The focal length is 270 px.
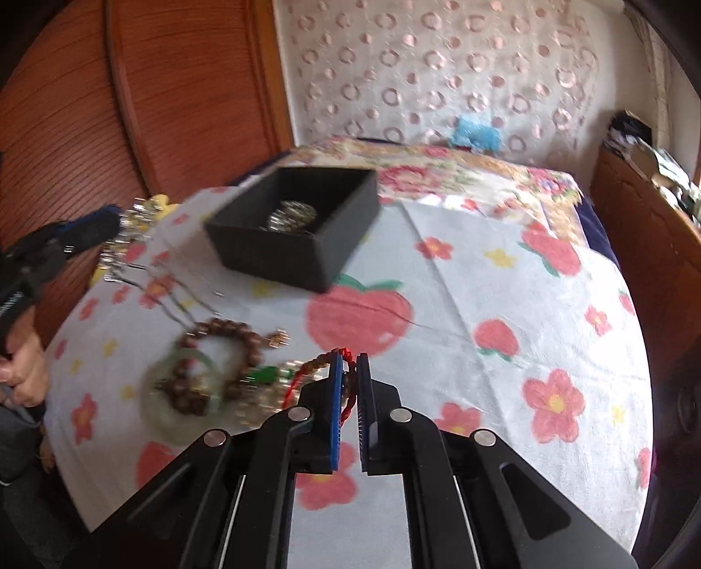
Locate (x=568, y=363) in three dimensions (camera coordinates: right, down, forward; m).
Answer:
(0.162, 0.051, 0.147)

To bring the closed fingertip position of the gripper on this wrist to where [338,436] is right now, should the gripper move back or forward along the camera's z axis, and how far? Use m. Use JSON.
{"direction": "back", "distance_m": 0.054}

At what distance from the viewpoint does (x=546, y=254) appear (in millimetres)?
227

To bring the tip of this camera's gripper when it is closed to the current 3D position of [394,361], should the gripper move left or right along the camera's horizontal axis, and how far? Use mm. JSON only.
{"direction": "right", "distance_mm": 28}

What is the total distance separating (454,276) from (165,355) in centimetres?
25.8

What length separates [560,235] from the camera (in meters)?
0.684

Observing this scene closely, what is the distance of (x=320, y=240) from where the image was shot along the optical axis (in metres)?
0.182

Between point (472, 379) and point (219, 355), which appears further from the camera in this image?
point (219, 355)

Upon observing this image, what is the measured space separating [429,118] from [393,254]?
1.933 metres

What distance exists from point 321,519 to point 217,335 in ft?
0.516

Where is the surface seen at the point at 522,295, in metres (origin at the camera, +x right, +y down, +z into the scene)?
(0.147, 0.000, 0.195)

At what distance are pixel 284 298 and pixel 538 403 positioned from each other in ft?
0.685

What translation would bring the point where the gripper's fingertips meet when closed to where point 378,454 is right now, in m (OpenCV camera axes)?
(0.007, 0.010, -0.060)

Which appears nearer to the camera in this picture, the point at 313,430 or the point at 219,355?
the point at 313,430

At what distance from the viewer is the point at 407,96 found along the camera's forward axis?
60.30 inches

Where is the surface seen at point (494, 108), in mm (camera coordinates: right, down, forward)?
(1014, -1309, 1346)

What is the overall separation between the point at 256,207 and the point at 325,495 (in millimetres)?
278

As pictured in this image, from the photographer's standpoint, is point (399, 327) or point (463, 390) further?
point (399, 327)

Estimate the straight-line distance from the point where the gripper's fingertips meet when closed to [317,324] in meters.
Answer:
0.075

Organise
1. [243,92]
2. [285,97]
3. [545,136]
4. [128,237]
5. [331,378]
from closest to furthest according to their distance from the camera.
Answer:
[331,378], [128,237], [243,92], [545,136], [285,97]

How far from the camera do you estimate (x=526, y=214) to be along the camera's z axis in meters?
0.644

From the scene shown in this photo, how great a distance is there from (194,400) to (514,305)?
0.250 m

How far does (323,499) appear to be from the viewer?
0.380 ft

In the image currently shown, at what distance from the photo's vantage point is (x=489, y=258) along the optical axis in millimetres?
230

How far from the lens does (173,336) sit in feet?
0.668

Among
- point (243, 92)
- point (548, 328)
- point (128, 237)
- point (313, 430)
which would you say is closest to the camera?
point (313, 430)

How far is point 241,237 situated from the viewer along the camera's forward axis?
20.7 cm
